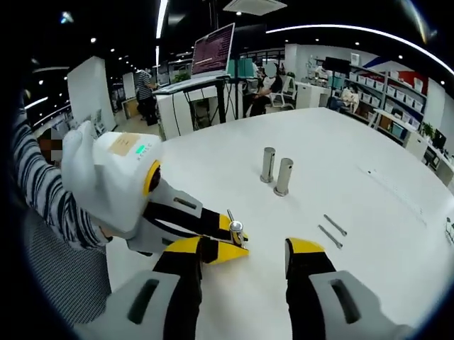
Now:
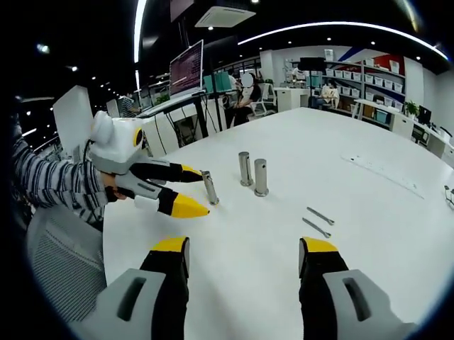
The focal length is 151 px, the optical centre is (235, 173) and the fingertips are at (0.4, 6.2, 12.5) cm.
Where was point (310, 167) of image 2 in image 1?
[329, 173]
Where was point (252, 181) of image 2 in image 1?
[273, 178]
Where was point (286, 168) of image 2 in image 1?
[306, 169]
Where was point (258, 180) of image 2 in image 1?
[280, 180]
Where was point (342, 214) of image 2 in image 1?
[355, 227]
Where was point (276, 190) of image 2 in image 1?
[295, 191]
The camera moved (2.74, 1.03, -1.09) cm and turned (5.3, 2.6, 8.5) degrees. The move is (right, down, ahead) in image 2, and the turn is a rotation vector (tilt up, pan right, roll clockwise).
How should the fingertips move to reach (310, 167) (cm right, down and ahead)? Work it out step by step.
Same point in image 1: (329, 173)
Lens distortion: too large to triangulate
Estimated depth ≈ 31.5 cm
Right of the camera ≈ 17.1 cm
Down from the camera ≈ -1.4 cm
From the fingertips = (right, down, depth) - fingertips = (17.1, -1.4, 31.5) - (0.4, 6.2, 12.5) = (16.7, -7.6, 19.0) cm
Would the fingertips close on that exact spot? no
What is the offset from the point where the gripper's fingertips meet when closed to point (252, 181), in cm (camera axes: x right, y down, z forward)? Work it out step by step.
Same point in image 1: (273, 178)
Lens distortion: small
Corrected for the turn = (273, 178) rotated by (-5.3, -2.6, -8.5) degrees = (267, 187)
Disparity in x = 267 - 252 = 15 px
Pixels from centre = 267 - 235 = 32 px
Depth = (focal length × move right - pixels from centre × move ahead) / disparity = (151 × 2.74 - 32 × (-1.09)) / 15 = (413.74 - (-34.88)) / 15 = 448.62 / 15 = 29.9 cm
Right of the camera = (x - centre x) × depth / focal length = (252 - 235) × 29.9 / 151 = 3.4 cm
Down from the camera = (y - centre y) × depth / focal length = (181 - 173) × 29.9 / 151 = 1.6 cm
From the fingertips = (right, down, depth) - fingertips = (3.4, 1.6, 29.9) - (0.4, 6.2, 12.5) = (3.0, -4.6, 17.4) cm
Would the fingertips close on that exact spot? no
